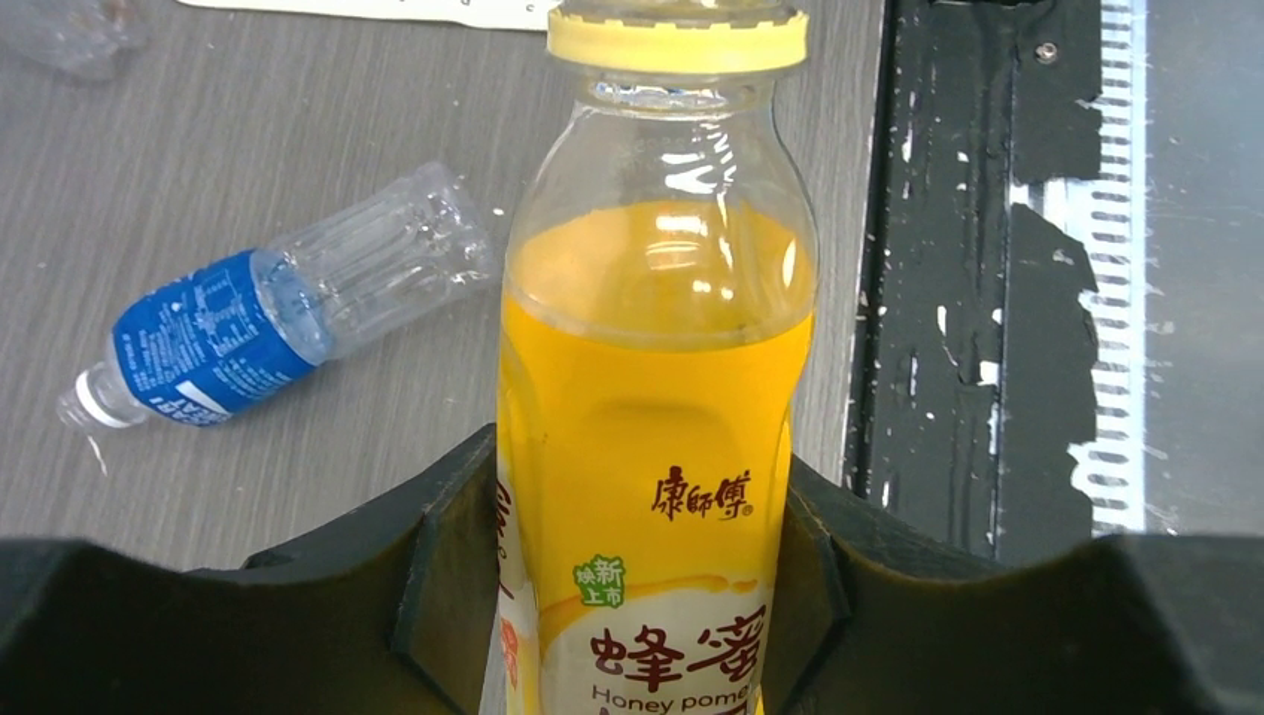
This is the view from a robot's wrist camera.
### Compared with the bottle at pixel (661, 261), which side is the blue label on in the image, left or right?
Left.

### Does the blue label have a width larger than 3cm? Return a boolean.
True

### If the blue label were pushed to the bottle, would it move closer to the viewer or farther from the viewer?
Closer.

